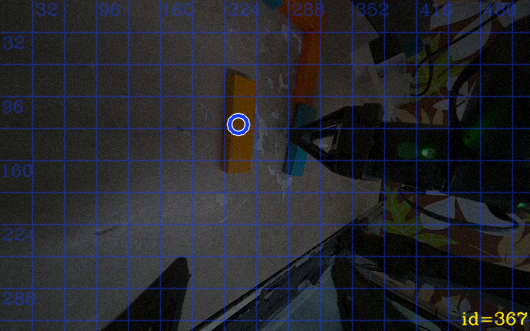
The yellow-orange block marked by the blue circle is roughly 3.1 centimeters across.
